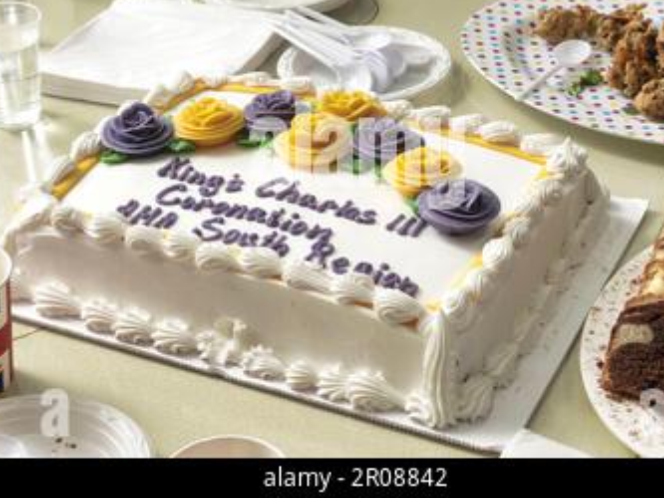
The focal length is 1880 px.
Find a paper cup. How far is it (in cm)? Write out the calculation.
Position in the image: (230, 449)
Edge pixels: (170, 457), (278, 449)
Span in the image = sqrt((278 - 170)^2 + (457 - 449)^2) = 108 px
Real span ≈ 6.5 cm
Distance = focal length * real span / span in the image = 1880 * 6.5 / 108 = 113.1 cm
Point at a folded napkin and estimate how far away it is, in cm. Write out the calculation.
Position in the image: (152, 48)
Edge pixels: (40, 68), (270, 28)
Span in the image = sqrt((270 - 40)^2 + (68 - 28)^2) = 233 px
Real span ≈ 19.9 cm
Distance = focal length * real span / span in the image = 1880 * 19.9 / 233 = 160.6 cm
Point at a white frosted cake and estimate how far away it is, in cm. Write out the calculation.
Position in the image: (310, 242)
Edge pixels: (16, 218), (579, 259)
Span in the image = sqrt((579 - 16)^2 + (259 - 218)^2) = 564 px
Real span ≈ 38.4 cm
Distance = focal length * real span / span in the image = 1880 * 38.4 / 564 = 128.0 cm
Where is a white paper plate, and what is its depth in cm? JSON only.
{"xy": [631, 411], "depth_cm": 119.7}
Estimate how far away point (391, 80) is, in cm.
156.8
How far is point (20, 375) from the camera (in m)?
1.237
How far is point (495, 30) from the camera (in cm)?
164.9
